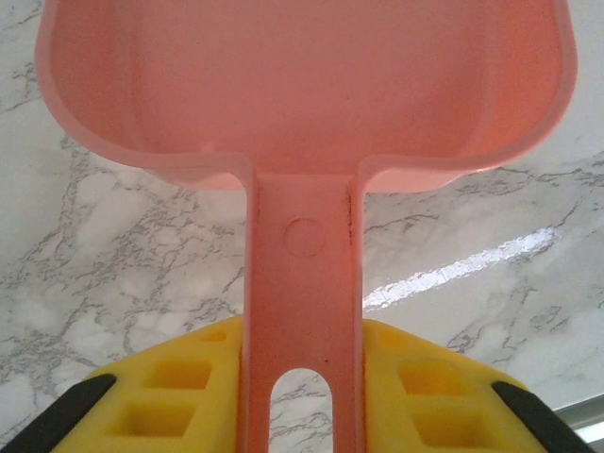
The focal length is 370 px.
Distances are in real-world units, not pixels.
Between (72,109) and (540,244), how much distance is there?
0.558 feet

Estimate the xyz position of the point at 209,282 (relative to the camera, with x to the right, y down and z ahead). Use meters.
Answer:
(-0.038, 0.024, 0.155)

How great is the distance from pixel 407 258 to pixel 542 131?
0.245 ft

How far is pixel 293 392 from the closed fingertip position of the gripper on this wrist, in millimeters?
80

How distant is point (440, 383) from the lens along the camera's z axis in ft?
0.24

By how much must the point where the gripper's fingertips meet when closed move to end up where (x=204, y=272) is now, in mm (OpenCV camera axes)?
(-41, -10, 60)

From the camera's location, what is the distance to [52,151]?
0.15 meters

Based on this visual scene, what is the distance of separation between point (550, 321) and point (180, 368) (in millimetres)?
154

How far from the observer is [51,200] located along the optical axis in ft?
0.50

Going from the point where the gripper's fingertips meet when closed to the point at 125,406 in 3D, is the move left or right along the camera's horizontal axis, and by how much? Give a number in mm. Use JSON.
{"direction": "left", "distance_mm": 30}

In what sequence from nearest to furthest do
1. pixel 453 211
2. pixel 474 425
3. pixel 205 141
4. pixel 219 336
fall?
1. pixel 474 425
2. pixel 219 336
3. pixel 205 141
4. pixel 453 211

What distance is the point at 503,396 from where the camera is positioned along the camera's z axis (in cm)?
6.1

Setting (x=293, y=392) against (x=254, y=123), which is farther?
(x=293, y=392)

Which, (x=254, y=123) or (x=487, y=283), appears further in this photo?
(x=487, y=283)

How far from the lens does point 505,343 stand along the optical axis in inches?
6.18

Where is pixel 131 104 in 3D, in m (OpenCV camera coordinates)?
(-0.058, -0.041, 0.126)

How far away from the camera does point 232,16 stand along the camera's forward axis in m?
0.13

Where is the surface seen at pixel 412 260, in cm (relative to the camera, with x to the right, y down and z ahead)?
(4.6, 1.4, 15.2)

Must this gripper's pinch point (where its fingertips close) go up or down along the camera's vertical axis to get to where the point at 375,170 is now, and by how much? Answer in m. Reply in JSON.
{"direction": "up", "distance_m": 0.042}

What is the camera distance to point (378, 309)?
0.511ft

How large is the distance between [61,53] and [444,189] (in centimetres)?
13.4

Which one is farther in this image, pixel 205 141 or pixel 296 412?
pixel 296 412

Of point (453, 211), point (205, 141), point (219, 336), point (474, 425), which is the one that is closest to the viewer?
point (474, 425)

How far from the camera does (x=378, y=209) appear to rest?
14.9 centimetres

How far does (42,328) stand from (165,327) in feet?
0.18

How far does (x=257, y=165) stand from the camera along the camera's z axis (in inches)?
4.95

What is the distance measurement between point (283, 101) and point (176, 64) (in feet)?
0.13
